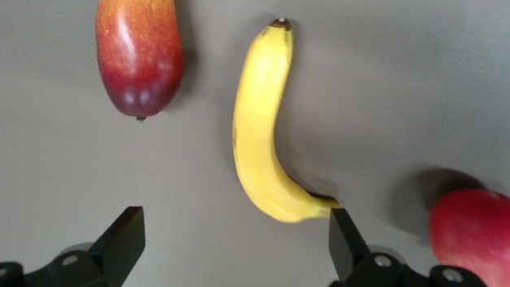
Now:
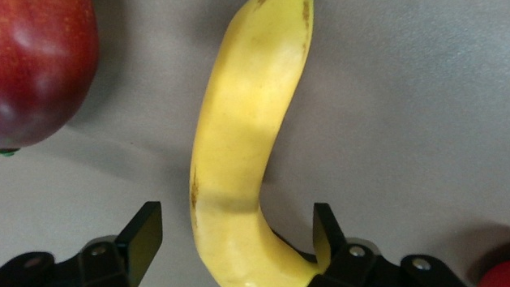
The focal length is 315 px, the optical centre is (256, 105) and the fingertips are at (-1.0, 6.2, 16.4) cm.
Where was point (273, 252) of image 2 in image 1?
[283, 182]
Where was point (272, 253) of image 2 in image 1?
[283, 182]
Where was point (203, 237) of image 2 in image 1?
[240, 167]
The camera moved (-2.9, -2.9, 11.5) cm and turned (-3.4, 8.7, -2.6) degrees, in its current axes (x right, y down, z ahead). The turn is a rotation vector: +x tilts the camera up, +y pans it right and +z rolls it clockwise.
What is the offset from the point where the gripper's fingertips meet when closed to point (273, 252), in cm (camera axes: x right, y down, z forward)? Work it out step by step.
Same point in image 1: (283, 182)
Lens distortion: small
Without the rotation = (283, 182) rotated by (3.4, -8.7, 2.6) degrees = (232, 162)
Parallax in y = 162 - 252 = -90 px
Pixels from centre = 162 - 105 = 57 px
Depth = (focal length · move down - pixels from centre · move ahead) / parallax = (315 · (-2.9) - 57 · 11.5) / (-90) = (-913.5 - 655.5) / (-90) = -1569 / (-90) = 17.4 cm
Right of the camera = (x - centre x) · depth / focal length = (273 - 256) · 17.4 / 315 = 0.9 cm
Down from the camera = (y - centre y) · depth / focal length = (252 - 105) · 17.4 / 315 = 8.1 cm
Offset = (right, down, depth) - fingertips = (0.9, 8.1, 17.4) - (-1.0, 6.2, 16.4) = (1.9, 1.9, 1.0) cm
Between the fingers? no
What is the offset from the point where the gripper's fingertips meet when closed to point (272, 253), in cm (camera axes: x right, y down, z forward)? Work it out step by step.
Same point in image 1: (283, 182)
Lens distortion: small
Without the rotation = (283, 182) rotated by (3.4, -8.7, 2.6) degrees = (232, 162)
Parallax in y = 162 - 253 = -91 px
Pixels from centre = 162 - 105 = 57 px
Depth = (focal length · move down - pixels from centre · move ahead) / parallax = (315 · (-2.9) - 57 · 11.5) / (-91) = (-913.5 - 655.5) / (-91) = -1569 / (-91) = 17.2 cm
Right of the camera = (x - centre x) · depth / focal length = (272 - 256) · 17.2 / 315 = 0.9 cm
Down from the camera = (y - centre y) · depth / focal length = (253 - 105) · 17.2 / 315 = 8.1 cm
Offset = (right, down, depth) - fingertips = (0.9, 8.1, 17.2) - (-1.0, 6.2, 16.4) = (1.9, 1.9, 0.8) cm
Between the fingers? no
